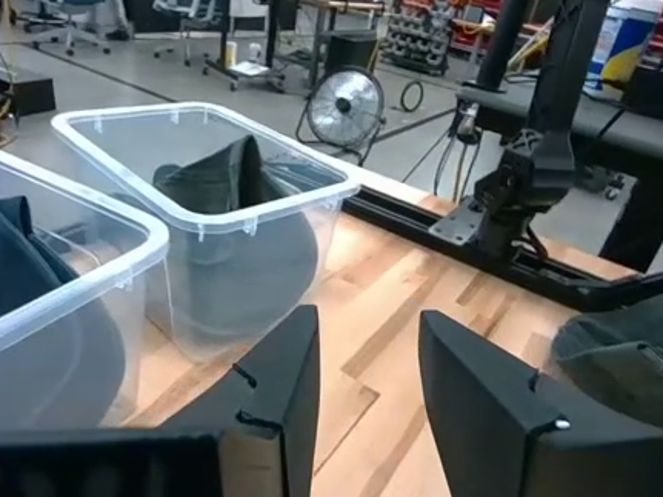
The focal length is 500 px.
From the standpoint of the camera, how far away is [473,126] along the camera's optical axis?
3.218 feet

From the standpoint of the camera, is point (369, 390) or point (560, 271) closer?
point (369, 390)

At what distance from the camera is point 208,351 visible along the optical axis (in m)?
0.45

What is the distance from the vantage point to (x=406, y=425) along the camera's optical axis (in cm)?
42.2

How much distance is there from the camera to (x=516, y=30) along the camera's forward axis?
0.83 metres

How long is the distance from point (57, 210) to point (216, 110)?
0.878ft

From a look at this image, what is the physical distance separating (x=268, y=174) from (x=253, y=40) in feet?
13.75

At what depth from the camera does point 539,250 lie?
2.075 ft

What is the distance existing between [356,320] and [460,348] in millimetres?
446

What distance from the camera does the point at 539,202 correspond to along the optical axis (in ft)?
1.85

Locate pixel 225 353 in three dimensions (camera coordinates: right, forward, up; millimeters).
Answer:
(-97, 454, -95)

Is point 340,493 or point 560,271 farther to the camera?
point 560,271

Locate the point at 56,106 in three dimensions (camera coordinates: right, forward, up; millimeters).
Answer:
(-1616, 2888, 831)

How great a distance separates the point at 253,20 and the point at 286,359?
4.60m

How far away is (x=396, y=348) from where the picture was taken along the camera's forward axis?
498 mm

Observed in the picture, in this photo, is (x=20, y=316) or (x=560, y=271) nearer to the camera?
(x=20, y=316)

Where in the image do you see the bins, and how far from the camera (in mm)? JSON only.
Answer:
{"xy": [237, 273], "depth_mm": 411}

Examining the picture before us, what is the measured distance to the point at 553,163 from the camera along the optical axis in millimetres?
545
